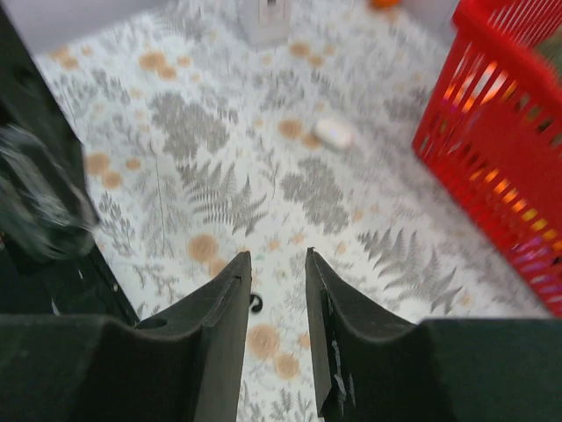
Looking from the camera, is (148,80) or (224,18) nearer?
(148,80)

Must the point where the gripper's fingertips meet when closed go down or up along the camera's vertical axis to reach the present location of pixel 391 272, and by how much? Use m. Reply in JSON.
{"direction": "down", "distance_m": 0.060}

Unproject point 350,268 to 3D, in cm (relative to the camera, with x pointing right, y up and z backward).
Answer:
(9.5, -7.3, -47.2)

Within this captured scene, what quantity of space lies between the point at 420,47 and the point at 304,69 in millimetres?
236

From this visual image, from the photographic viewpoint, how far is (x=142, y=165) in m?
0.52

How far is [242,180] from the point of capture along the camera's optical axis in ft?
1.70

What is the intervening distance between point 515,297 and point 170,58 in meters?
0.66

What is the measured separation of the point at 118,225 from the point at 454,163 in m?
0.47

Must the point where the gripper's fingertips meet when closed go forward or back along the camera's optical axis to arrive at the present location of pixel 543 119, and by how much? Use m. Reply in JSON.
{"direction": "forward", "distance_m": 0.175}

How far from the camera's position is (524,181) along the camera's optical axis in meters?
0.38

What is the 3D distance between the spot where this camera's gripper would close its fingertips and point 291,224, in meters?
0.34

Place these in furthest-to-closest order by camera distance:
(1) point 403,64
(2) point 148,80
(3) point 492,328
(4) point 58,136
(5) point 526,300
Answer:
(1) point 403,64 → (2) point 148,80 → (5) point 526,300 → (4) point 58,136 → (3) point 492,328

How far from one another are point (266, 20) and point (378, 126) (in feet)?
0.86

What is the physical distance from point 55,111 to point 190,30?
543 millimetres

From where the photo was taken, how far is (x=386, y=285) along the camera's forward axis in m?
0.47

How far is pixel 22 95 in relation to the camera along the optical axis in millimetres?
169

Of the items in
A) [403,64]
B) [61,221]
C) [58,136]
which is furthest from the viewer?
[403,64]

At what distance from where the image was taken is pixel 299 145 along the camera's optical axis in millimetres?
549

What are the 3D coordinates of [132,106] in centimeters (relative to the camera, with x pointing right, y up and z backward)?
(-24.5, 17.7, -56.3)

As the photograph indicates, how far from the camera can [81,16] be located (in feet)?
2.08

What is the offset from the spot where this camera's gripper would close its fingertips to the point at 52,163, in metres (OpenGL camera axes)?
(-0.103, 0.043, -0.007)

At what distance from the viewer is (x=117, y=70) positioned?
1.947 feet

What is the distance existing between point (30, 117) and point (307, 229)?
1.204 ft

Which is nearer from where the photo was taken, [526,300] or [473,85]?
[473,85]

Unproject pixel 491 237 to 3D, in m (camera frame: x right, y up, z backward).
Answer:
(0.299, -0.033, -0.488)

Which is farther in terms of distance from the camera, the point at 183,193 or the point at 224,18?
the point at 224,18

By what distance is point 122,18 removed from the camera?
26.45 inches
